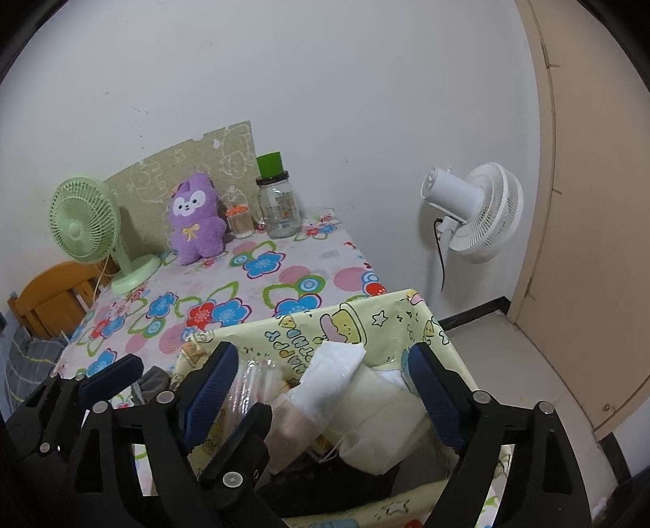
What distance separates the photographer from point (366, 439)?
121 millimetres

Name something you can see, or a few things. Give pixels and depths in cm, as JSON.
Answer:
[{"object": "yellow cartoon-printed storage box", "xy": [357, 325], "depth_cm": 19.8}, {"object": "folded white cloth", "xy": [337, 370], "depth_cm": 14.6}, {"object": "white floor fan", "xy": [475, 210], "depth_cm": 56.0}]

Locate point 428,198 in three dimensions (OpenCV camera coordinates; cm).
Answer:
(26.2, -16.9, 59.1)

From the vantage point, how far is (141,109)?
0.447 metres

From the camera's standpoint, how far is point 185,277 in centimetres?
49.2

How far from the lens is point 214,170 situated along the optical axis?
0.592m

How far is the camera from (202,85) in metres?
0.469

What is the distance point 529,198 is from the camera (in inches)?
31.63

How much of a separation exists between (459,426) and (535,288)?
126.5cm

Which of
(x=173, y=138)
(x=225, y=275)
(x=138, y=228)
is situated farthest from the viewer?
(x=138, y=228)

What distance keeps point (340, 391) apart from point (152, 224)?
73.2cm

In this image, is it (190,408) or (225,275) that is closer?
(190,408)

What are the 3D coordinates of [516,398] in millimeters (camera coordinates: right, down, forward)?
(834, 563, 734)

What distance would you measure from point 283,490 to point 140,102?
2.710ft

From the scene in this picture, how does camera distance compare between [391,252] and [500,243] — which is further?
[391,252]

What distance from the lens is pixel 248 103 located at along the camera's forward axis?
1.721 ft

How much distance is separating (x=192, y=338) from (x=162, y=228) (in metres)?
0.602

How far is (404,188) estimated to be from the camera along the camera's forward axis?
71.7 cm
